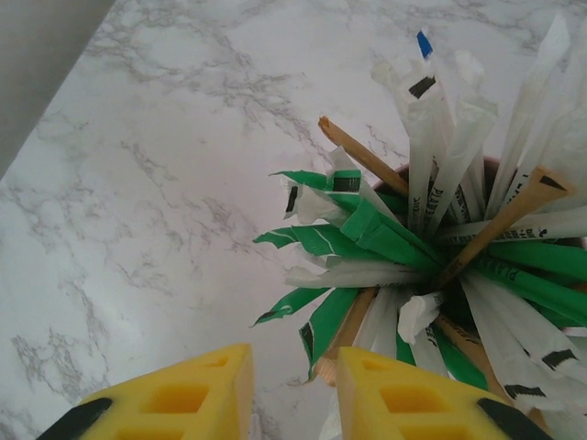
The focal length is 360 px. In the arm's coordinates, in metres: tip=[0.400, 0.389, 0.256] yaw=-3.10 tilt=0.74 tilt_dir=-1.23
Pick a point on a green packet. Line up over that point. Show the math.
Green packet: at (318, 332)
Going straight down, the gripper lands at: (316, 350)
Error right in the picture ~ 0.000 m
Error up in the picture ~ 0.005 m
Picture right, in the arm's axes = (cos(yaw), sin(yaw)) = (cos(-3.10), sin(-3.10)) = (-0.999, -0.042)
Picture up, in the arm's axes = (-sin(yaw), cos(yaw)) = (0.042, -0.999)
Move = error right * picture right + error up * picture up = 0.000 * (-0.999, -0.042) + 0.005 * (0.042, -0.999) = (0.000, -0.005) m
Target = tip + move = (0.400, 0.389) + (0.000, -0.005) = (0.400, 0.384) m
Length of the move = sqrt(0.000**2 + (-0.005)**2) = 0.005 m
Already lined up (within 0.02 m)? 0.005 < 0.02, so yes
